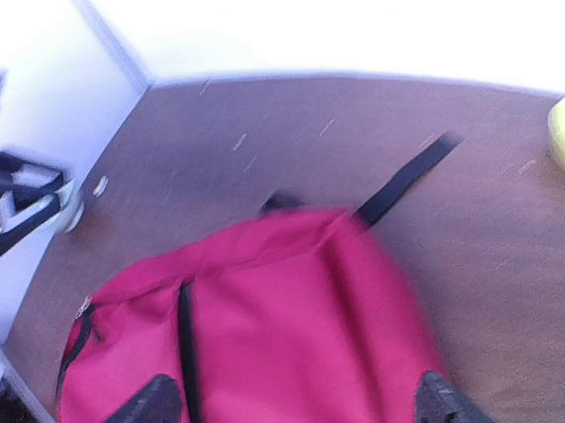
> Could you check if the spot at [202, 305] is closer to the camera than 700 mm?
yes
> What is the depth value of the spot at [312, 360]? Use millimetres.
The distance between the lens and the spot at [312, 360] is 268 mm.
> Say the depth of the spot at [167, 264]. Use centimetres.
The spot at [167, 264] lies at roughly 40.3 cm from the camera.
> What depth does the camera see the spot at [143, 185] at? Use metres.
Measured from the camera, the spot at [143, 185] is 0.542 m away.
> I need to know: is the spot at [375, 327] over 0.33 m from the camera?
no
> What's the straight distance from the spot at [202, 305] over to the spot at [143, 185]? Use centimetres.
Straight-line distance, the spot at [202, 305] to the spot at [143, 185]: 30.9 cm.
